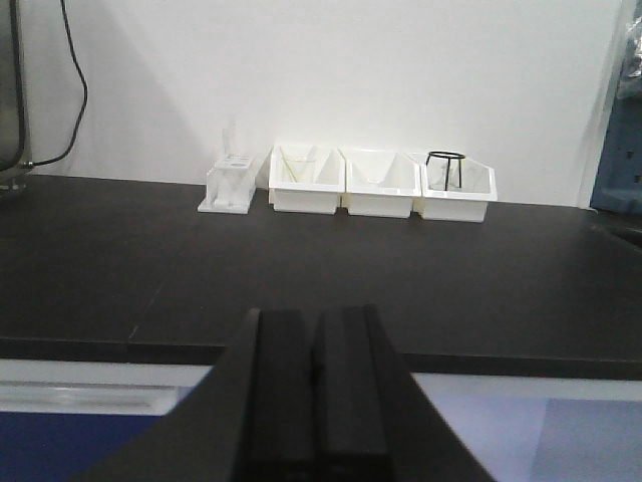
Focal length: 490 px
Give me the depth of the spot at (x=449, y=164). Use millimeters. Leave out the unit.
1060
How far does the spot at (x=437, y=437) lie from the point of view of this shot in millimeters? Leave out the unit.
75
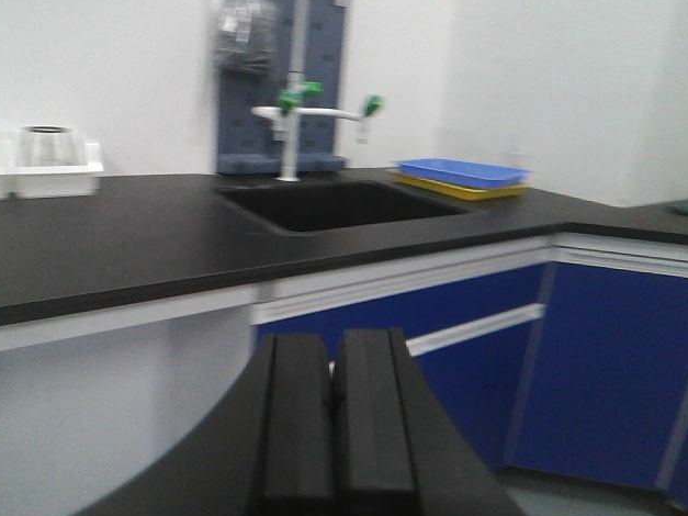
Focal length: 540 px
Give me the depth of the spot at (x=41, y=172). Use millimeters. Leave out the unit.
1048
How far does the spot at (x=554, y=325) lie from the point of view of this shot in millimeters? Leave out the unit.
1357
